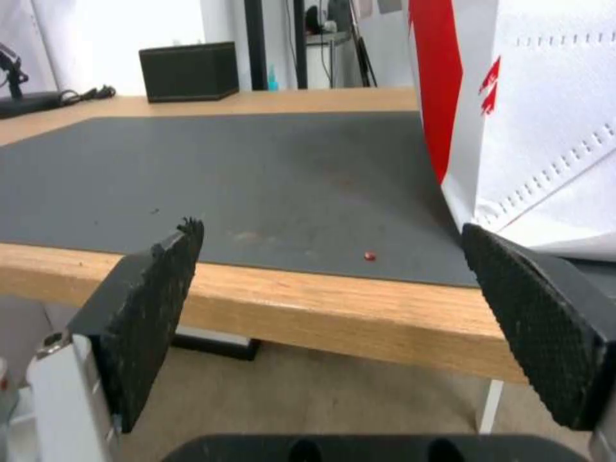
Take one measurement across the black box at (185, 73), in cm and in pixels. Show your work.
True size ≈ 23.0 cm
Edges: (143, 77), (237, 69)
Size in pixels = √((237 - 143)² + (77 - 69)²) = 94 px
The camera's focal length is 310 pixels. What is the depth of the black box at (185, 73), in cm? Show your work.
Depth = focal length · true size / size in pixels = 310 · 23.0 / 94 = 75.9 cm
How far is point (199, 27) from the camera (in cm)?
84.3
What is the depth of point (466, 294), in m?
0.211
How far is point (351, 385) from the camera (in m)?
1.122
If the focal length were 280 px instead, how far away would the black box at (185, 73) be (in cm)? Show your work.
Depth = focal length · true size / size in pixels = 280 · 23.0 / 94 = 68.5 cm
